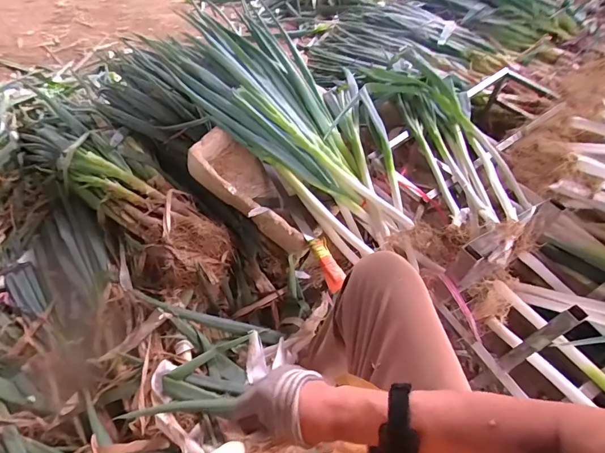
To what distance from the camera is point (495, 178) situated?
76.0cm

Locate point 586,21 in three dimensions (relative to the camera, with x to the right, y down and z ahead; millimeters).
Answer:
(771, -557, 1013)

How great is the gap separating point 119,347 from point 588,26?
142.5 cm

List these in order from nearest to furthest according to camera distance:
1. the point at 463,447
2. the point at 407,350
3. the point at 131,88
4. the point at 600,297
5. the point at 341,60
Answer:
the point at 463,447, the point at 407,350, the point at 600,297, the point at 131,88, the point at 341,60

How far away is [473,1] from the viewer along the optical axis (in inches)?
47.17

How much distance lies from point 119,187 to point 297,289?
0.529 meters

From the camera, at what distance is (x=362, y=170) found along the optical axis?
0.911 meters

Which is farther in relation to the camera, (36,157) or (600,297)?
(36,157)

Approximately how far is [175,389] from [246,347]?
6.67 inches

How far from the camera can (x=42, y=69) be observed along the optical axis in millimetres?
1470

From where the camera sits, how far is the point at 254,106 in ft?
2.902

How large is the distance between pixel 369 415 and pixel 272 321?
1.915ft

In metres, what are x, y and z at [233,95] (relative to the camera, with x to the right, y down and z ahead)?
(-0.164, -0.310, 0.881)

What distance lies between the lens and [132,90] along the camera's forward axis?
1.095 m

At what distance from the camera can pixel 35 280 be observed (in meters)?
1.014

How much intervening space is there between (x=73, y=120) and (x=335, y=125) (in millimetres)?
757

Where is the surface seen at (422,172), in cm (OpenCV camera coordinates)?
(35.4, -16.0, 109.9)

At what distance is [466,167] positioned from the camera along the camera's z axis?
834mm

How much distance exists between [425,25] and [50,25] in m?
1.604

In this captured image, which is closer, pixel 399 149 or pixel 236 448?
pixel 236 448

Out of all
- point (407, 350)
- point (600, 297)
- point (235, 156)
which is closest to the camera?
point (407, 350)

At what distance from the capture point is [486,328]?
756 millimetres

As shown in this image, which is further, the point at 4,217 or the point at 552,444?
the point at 4,217
